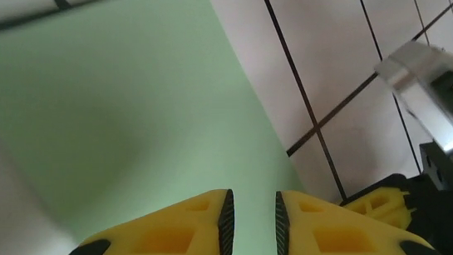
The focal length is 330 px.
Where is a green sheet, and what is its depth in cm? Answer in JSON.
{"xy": [123, 104], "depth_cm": 12.3}
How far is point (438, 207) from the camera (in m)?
0.136
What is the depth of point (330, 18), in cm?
21.9
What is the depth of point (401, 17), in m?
0.292
